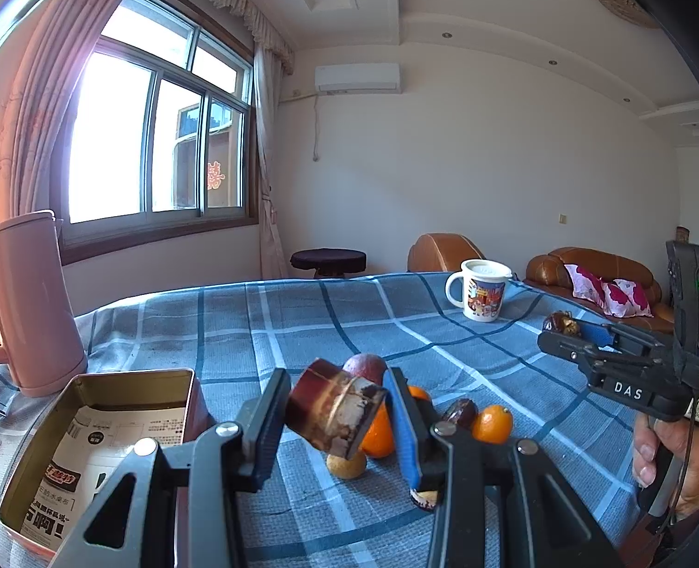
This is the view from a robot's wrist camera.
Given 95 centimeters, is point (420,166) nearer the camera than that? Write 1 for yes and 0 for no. 0
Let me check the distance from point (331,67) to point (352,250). 1795 millimeters
